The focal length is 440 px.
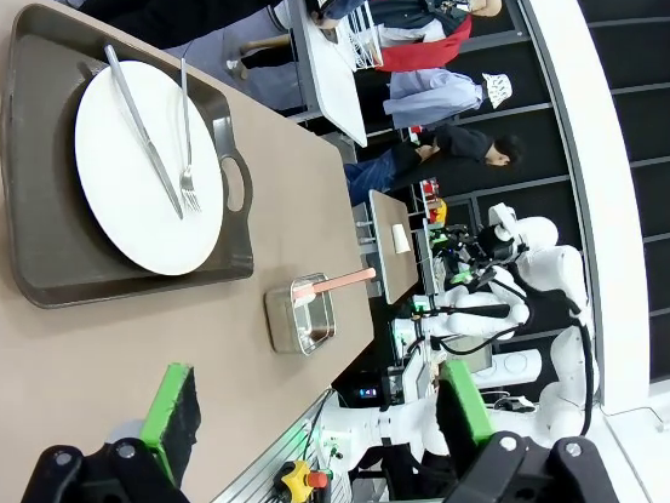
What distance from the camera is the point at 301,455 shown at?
1039 millimetres

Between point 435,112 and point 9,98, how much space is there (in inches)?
110.06

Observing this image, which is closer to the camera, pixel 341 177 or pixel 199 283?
pixel 199 283

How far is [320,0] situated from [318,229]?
0.920 m

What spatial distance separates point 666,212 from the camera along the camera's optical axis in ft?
10.014

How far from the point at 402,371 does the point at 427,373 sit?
0.600 m

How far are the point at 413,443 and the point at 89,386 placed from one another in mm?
964

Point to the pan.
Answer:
[299,314]

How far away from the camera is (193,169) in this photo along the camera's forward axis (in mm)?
544

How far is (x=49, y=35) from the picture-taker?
34.5 cm

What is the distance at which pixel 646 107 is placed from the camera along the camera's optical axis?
119.98 inches

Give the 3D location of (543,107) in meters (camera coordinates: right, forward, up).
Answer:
(1.892, 3.531, 1.291)

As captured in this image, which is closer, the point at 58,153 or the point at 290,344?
the point at 58,153

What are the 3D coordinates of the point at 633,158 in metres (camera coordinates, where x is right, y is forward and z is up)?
(2.578, 3.132, 0.794)

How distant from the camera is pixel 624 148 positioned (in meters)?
3.136

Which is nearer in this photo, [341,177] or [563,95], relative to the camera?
[341,177]

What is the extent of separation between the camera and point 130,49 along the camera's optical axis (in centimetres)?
44.8

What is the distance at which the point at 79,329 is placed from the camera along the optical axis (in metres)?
0.354
